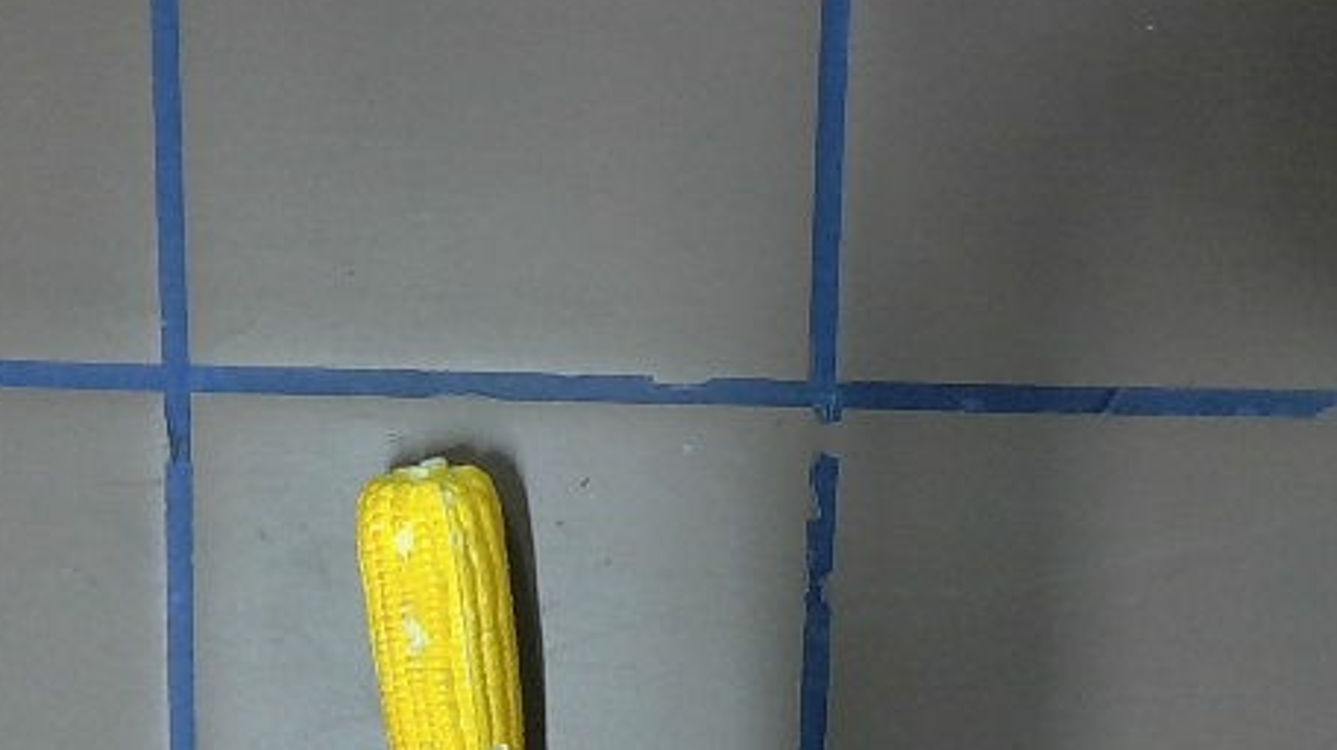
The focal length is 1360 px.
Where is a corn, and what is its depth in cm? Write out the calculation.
Position in the image: (450, 698)
Opposite edges: (384, 720), (521, 702)
Span in pixels = sqrt((521 - 384)^2 + (720 - 702)^2) = 138 px
Actual span ≈ 4.6 cm
Distance = focal length * actual span / span in pixels = 1360 * 4.6 / 138 = 45.3 cm
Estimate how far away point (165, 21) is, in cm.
47.0
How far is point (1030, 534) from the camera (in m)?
0.481
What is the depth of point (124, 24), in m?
0.470
